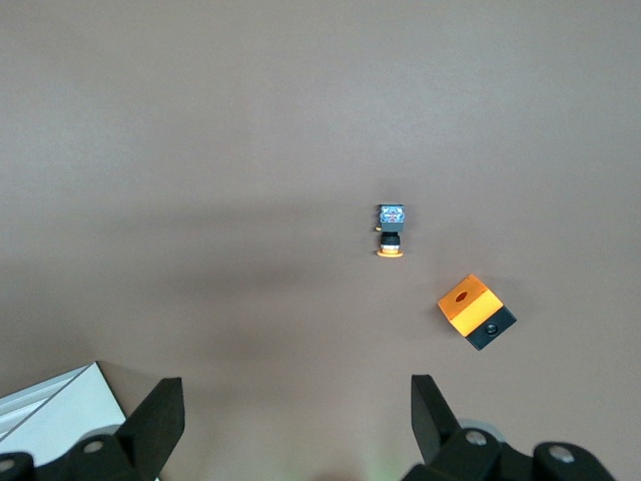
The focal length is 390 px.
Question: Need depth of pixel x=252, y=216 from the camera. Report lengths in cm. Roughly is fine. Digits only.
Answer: 60

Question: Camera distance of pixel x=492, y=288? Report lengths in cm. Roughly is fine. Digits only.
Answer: 61

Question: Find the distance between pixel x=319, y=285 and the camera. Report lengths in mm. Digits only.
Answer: 619

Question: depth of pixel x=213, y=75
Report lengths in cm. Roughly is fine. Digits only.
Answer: 56

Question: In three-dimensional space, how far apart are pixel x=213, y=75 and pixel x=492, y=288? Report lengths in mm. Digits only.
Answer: 529

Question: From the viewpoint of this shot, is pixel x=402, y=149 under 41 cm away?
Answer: Nope

